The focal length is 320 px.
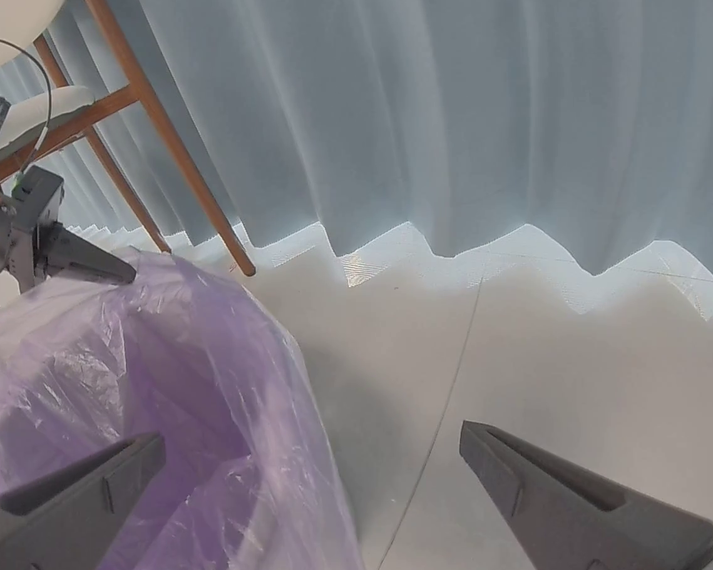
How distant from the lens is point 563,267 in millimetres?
448

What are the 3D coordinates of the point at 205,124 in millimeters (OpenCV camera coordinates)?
(-247, -270, 469)

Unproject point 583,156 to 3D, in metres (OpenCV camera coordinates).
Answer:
(0.266, -0.144, 0.322)

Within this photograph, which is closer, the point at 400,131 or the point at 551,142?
the point at 551,142

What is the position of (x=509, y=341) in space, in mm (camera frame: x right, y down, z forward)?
(190, 70, 385)

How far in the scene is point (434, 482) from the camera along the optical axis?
287mm

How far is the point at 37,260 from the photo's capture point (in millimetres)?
168

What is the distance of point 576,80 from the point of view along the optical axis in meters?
0.28

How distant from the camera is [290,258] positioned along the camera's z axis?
63.7 centimetres

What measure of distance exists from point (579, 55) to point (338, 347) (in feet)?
1.48

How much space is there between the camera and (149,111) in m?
0.38

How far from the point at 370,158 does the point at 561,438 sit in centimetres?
42.8

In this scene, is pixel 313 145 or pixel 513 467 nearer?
pixel 513 467

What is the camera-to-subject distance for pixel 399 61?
0.33 metres

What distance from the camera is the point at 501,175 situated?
1.311 ft

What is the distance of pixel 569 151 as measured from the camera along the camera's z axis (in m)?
0.34

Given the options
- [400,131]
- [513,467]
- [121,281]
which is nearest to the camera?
[513,467]

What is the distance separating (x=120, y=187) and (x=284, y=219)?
434mm

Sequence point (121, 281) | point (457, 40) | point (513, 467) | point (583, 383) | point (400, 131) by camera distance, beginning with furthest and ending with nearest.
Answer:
point (400, 131) > point (583, 383) > point (457, 40) > point (121, 281) > point (513, 467)

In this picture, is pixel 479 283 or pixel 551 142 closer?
pixel 551 142

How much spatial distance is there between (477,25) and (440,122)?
0.380 ft

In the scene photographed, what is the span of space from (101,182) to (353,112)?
86.3 centimetres

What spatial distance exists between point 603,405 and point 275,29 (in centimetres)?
56.1
